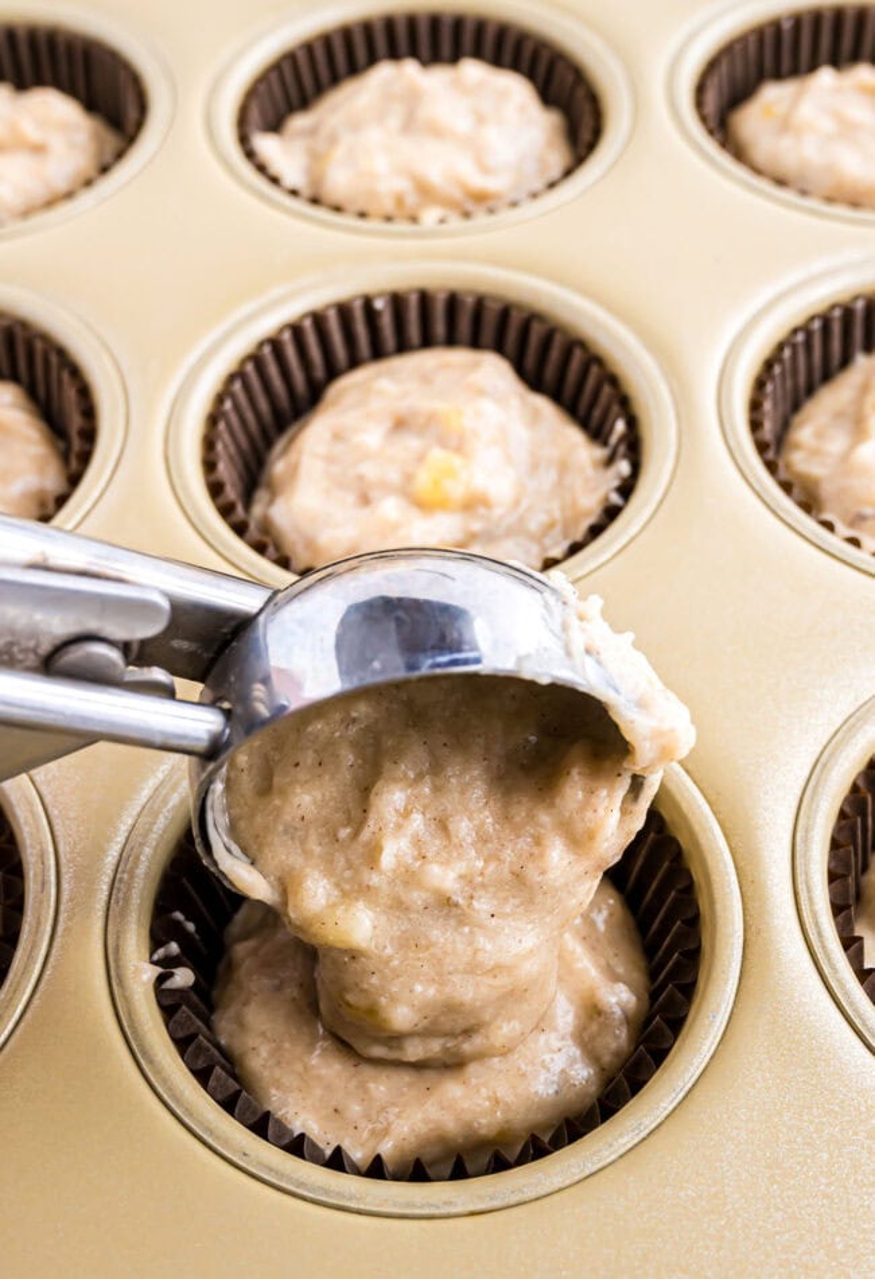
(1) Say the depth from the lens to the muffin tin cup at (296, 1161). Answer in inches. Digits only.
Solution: 9.9
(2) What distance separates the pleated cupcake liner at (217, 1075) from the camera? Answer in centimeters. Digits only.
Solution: 26.2
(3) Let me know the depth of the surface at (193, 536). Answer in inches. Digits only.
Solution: 12.5
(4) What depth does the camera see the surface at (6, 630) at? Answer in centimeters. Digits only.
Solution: 22.0
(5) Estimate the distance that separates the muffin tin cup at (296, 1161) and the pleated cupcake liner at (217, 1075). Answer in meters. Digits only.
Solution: 0.016
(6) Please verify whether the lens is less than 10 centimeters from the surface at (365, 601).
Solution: Nope
